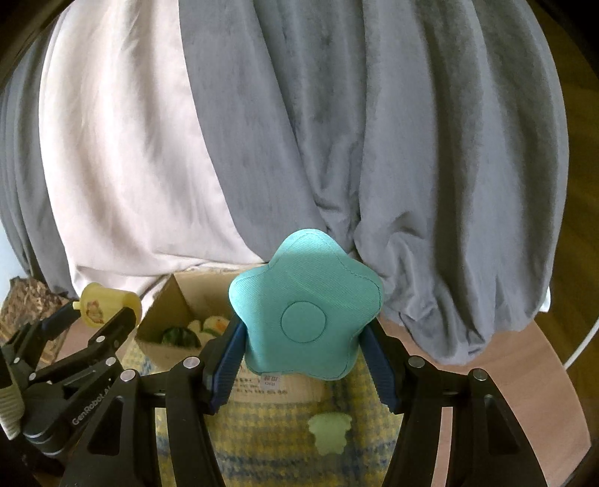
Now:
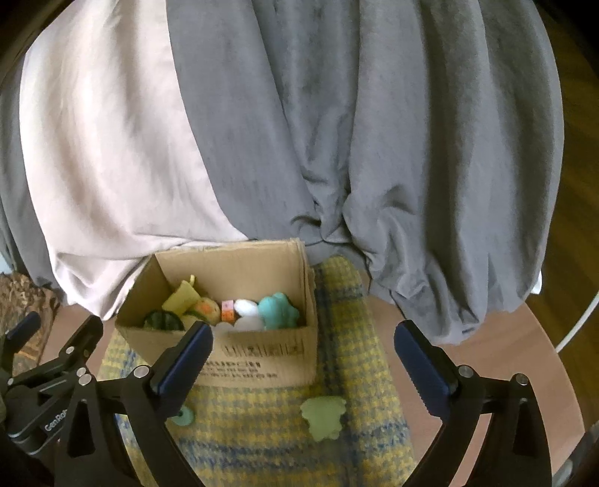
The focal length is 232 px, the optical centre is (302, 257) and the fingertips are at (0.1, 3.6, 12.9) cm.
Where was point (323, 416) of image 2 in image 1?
[329, 432]
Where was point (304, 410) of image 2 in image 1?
[311, 425]
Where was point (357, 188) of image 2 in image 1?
[366, 215]
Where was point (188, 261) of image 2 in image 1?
[206, 282]
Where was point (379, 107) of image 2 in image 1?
[385, 136]
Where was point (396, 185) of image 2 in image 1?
[405, 212]
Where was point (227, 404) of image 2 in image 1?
[238, 417]
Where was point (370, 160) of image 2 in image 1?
[378, 188]
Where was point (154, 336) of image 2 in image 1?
[171, 351]
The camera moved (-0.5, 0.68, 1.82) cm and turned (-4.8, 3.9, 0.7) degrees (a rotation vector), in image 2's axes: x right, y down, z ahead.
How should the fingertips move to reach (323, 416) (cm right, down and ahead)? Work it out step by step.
In image 1: (329, 432)
Lens distortion: too large to triangulate
Estimated depth ≈ 21.9 cm
Right of the camera ≈ 2.4 cm
Down from the camera ≈ 18.3 cm
From the fingertips = (right, down, depth) − fingertips = (2.4, 18.3, 21.9) − (0.1, 3.6, 12.9) = (2.3, 14.7, 9.0) cm
Between the fingers? no
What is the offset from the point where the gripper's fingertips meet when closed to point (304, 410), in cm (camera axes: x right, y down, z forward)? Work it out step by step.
In image 1: (311, 425)
Lens distortion: too large to triangulate
Estimated depth ≈ 23.1 cm
Right of the camera ≈ 0.3 cm
Down from the camera ≈ 18.1 cm
From the fingertips = (right, down, depth) − fingertips = (0.3, 18.1, 23.1) − (0.1, 3.6, 12.9) = (0.2, 14.5, 10.2) cm
Between the fingers? no
